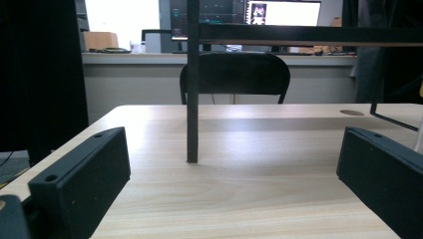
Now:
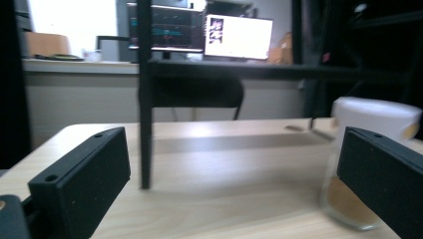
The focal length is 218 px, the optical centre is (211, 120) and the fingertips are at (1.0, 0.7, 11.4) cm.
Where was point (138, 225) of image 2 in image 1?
[186, 195]
